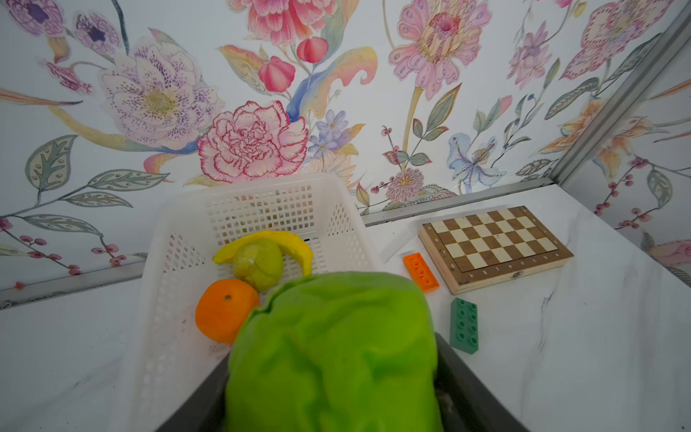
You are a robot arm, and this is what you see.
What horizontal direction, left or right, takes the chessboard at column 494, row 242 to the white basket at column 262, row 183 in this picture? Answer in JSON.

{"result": "left"}

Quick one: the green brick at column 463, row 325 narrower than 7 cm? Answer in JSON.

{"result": true}

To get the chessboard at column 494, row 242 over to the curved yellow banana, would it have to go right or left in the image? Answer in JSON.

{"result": "left"}

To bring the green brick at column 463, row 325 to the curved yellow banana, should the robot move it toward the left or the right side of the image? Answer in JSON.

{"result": "left"}

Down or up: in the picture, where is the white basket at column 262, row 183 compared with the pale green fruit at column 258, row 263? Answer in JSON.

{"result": "up"}

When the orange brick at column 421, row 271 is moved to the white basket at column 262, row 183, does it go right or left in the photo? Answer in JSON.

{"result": "left"}

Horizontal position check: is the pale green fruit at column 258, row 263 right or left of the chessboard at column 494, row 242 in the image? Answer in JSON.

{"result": "left"}

